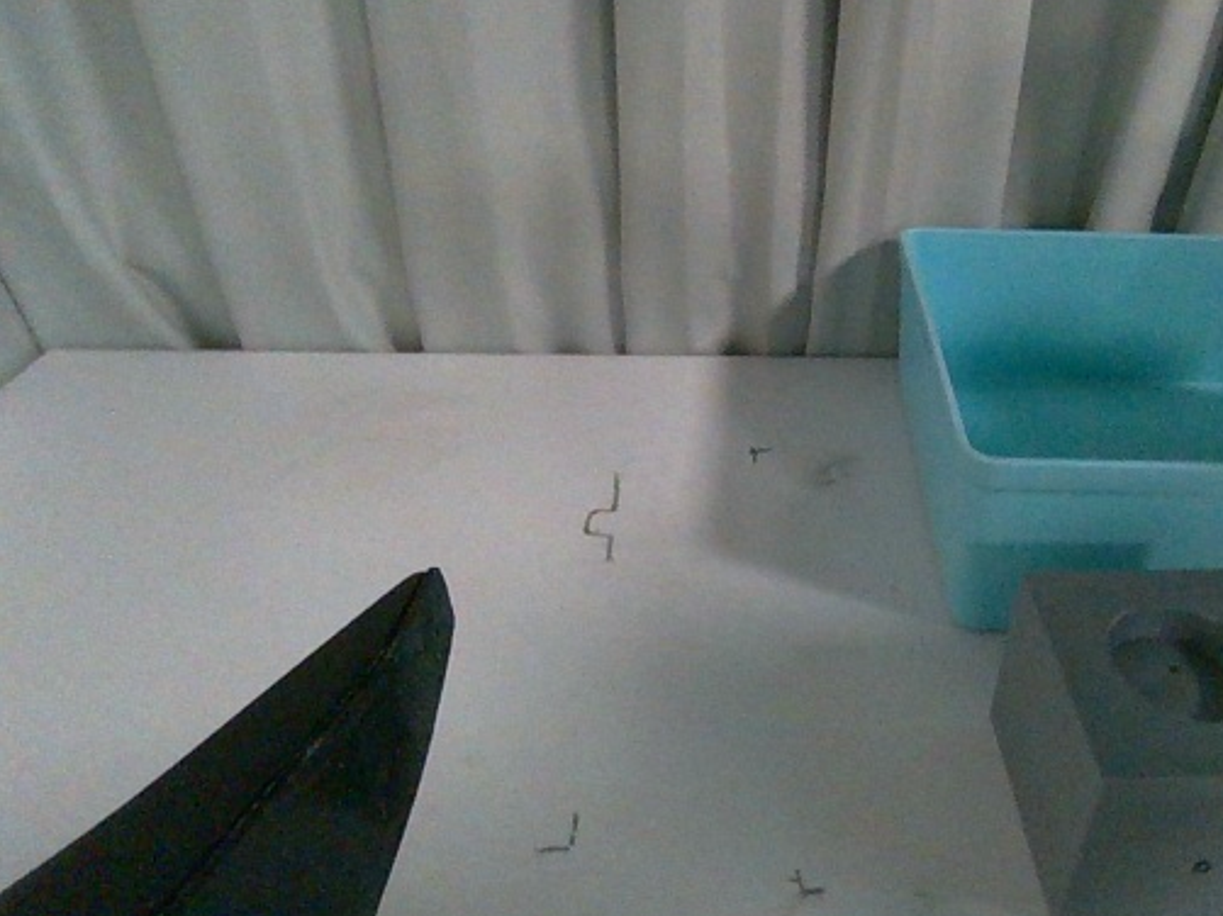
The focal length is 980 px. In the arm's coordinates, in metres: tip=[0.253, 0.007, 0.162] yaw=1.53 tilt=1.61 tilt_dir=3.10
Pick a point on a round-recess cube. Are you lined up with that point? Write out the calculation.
Round-recess cube: pixel (1158, 741)
Spot straight below the gripper: below the picture
Gap right in the picture ≈ 0.126 m
Gap up in the picture ≈ 0.129 m
Picture right, in the arm's axes = (cos(yaw), sin(yaw)) = (cos(1.53), sin(1.53)) = (0.041, 0.999)
Picture up, in the arm's axes = (-sin(yaw), cos(yaw)) = (-0.999, 0.041)
Move = gap right × picture right + gap up × picture up = 0.126 × (0.041, 0.999) + 0.129 × (-0.999, 0.041) = (-0.124, 0.131) m
Goal = tip + move = (0.253, 0.007) + (-0.124, 0.131) = (0.129, 0.138) m
Length of the move = √((-0.124)² + 0.131²) = 0.180 m
Lined up (within 0.02 m)? 0.180 ≥ 0.02, so no
